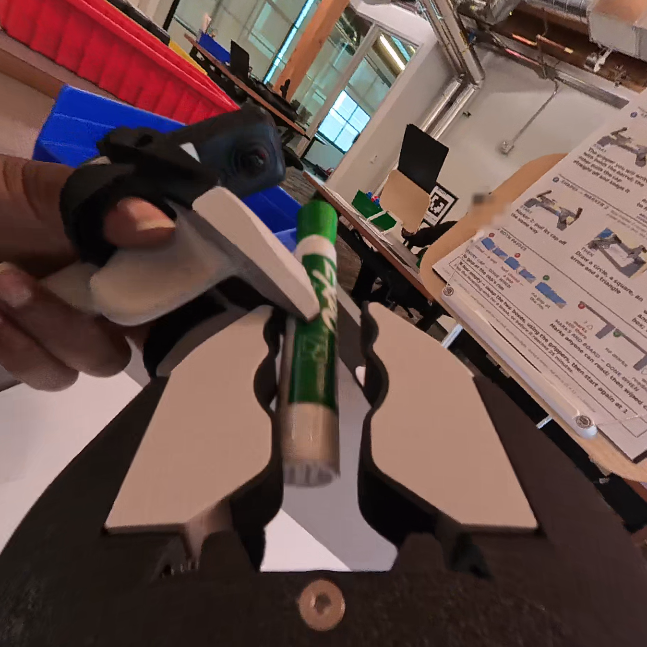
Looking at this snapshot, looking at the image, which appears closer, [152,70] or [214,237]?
[214,237]

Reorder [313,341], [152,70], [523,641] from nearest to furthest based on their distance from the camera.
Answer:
[523,641] < [313,341] < [152,70]

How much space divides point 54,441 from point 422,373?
20.9 cm

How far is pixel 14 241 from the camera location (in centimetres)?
15.4

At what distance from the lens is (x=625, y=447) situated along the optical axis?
353mm

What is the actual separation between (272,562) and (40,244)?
0.211 m

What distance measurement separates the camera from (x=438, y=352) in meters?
0.102

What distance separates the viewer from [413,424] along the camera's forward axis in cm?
8.1

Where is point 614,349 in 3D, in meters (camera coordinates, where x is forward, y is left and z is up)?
(0.387, -0.290, -0.027)

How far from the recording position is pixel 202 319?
6.76 inches

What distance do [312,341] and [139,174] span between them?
0.287 feet

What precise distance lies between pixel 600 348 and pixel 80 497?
0.459 m

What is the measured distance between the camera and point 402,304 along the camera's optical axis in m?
2.056

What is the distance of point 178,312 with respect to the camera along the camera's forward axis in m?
0.175

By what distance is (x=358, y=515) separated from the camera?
0.313m

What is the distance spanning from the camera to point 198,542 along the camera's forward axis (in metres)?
0.062

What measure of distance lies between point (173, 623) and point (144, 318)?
0.313ft

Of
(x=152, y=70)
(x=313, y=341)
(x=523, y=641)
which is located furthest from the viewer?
(x=152, y=70)

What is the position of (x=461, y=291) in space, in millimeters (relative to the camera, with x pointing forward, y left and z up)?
(469, -166, 38)

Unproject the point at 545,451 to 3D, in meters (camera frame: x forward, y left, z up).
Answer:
(0.074, -0.043, -0.025)

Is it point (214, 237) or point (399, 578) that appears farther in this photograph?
point (214, 237)

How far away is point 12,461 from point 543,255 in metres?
0.503
